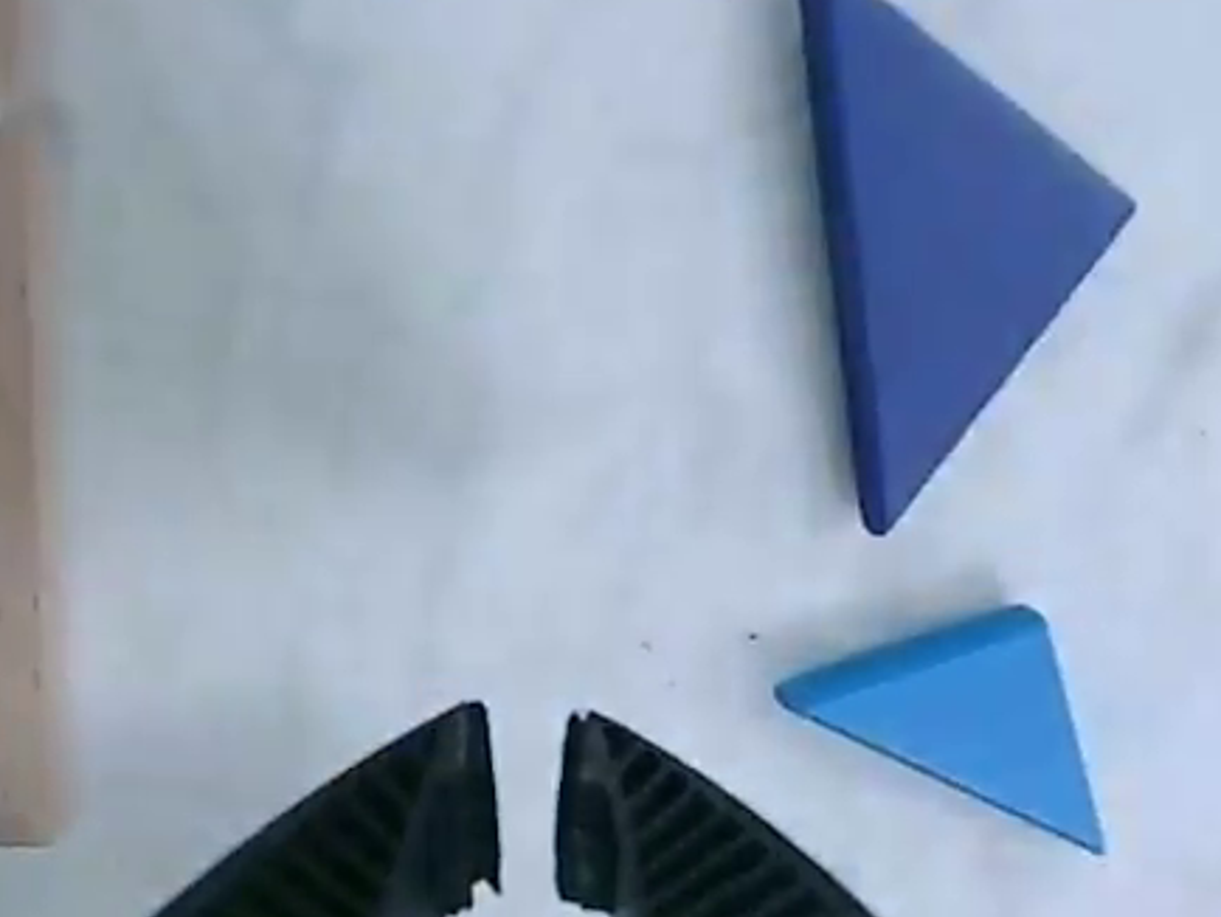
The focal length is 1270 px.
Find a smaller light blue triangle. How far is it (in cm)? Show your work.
Pixel: (963, 715)
Endpoints: (936, 778), (1017, 605)
Apparent size = √((1017 - 936)² + (778 - 605)²) = 191 px
Actual size ≈ 2.4 cm
Distance = focal length · actual size / apparent size = 1270 · 2.4 / 191 = 16.0 cm
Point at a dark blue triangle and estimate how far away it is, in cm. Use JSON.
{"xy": [932, 212], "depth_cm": 14.7}
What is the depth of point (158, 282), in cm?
15.4
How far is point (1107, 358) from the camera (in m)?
0.16
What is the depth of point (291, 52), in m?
0.15
